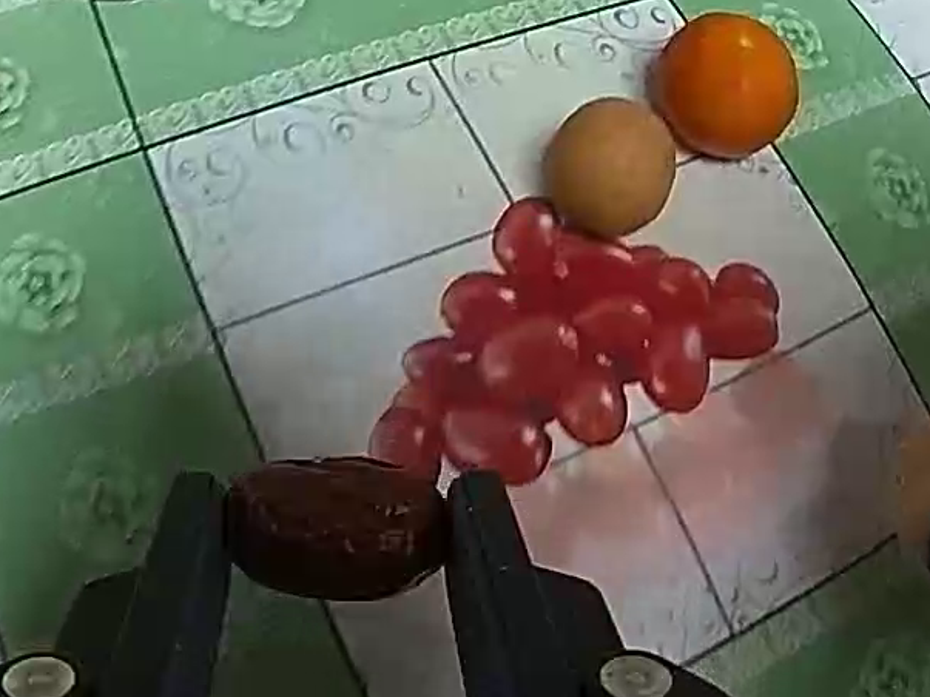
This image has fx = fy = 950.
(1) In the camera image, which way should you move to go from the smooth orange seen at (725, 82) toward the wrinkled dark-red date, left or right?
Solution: Left.
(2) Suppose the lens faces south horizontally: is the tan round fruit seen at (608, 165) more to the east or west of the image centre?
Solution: West.
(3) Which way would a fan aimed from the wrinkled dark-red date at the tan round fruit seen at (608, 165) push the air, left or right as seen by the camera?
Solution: Right.
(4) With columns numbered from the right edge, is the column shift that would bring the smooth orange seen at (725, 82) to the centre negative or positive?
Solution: Positive.
